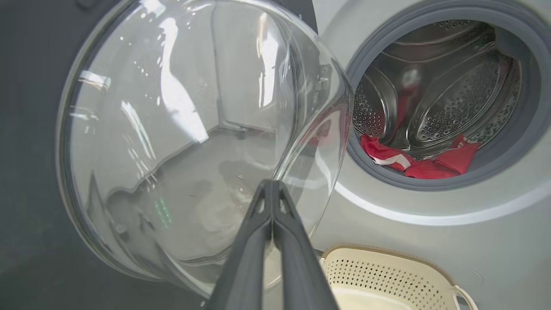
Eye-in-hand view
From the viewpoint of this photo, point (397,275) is 48.3 cm away.
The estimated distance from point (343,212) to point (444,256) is 23.9 cm.
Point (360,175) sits 44.9 cm from the camera.
